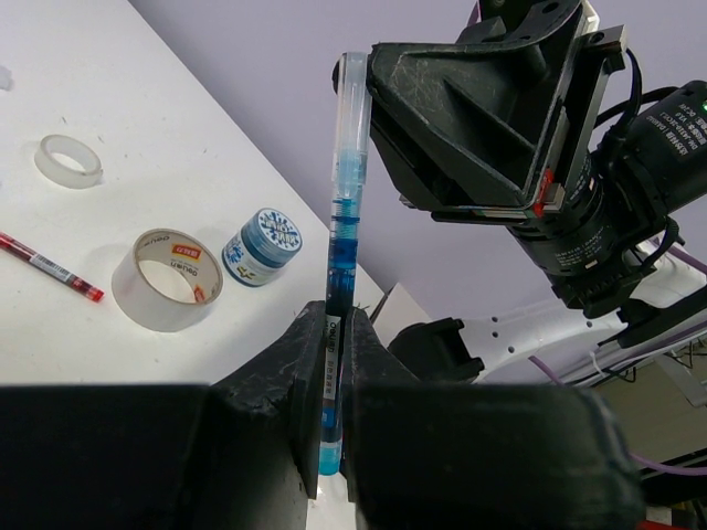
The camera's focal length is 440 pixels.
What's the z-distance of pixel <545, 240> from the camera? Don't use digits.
Twenty-four centimetres.
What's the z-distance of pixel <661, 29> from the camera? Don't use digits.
Fifty-four centimetres.
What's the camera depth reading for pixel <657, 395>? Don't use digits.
Two hundred thirty centimetres.
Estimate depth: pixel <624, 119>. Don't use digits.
Twenty-three centimetres.
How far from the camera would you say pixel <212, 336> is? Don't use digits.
Forty-two centimetres.
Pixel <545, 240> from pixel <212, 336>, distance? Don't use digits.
Thirty-two centimetres.
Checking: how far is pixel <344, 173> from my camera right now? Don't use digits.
Fourteen centimetres.
